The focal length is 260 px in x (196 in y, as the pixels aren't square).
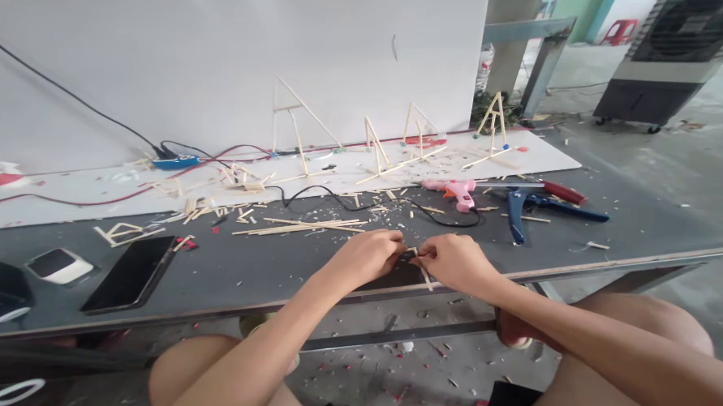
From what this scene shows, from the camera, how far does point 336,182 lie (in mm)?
591

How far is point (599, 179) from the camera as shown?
48.9cm

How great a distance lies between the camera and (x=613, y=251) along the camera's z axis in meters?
0.334

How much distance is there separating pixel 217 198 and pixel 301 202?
0.191 meters

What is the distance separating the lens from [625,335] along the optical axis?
18.6 centimetres

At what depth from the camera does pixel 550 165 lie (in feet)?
1.780

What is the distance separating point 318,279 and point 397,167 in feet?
1.342

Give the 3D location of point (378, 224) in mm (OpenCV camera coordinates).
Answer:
(31, 53, 458)

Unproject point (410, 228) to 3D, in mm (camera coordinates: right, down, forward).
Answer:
(85, 60, 438)

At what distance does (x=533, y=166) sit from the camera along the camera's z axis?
553mm

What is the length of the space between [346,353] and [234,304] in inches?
28.99

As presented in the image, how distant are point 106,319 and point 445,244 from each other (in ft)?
1.618

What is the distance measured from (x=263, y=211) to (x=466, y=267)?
1.398 ft

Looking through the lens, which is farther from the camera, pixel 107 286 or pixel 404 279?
pixel 107 286

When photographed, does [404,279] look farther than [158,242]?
No

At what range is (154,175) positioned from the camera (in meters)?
0.760

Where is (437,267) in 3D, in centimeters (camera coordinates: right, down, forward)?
(9.1, 10.3, 29.4)

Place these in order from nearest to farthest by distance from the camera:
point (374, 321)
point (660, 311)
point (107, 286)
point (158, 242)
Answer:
point (660, 311) → point (107, 286) → point (158, 242) → point (374, 321)

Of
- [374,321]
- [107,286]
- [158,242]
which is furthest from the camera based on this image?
[374,321]

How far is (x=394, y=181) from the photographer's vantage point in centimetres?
56.4

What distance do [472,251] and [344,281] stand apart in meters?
0.156

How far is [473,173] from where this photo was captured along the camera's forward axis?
0.559m

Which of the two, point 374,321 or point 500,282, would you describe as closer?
point 500,282
